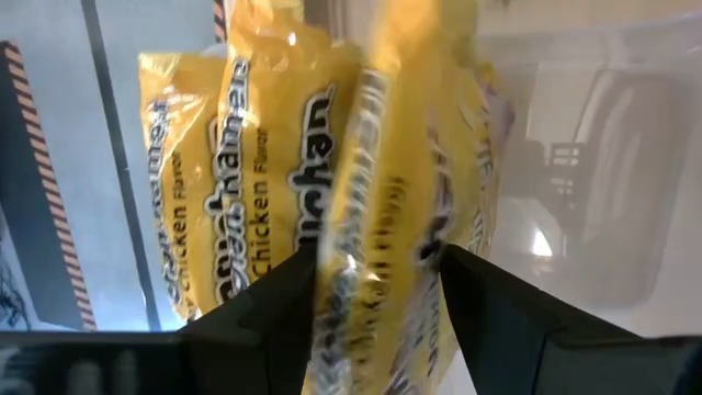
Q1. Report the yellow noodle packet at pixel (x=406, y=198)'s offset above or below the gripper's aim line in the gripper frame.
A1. up: 27 mm

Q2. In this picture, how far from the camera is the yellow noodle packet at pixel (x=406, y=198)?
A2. about 84 mm

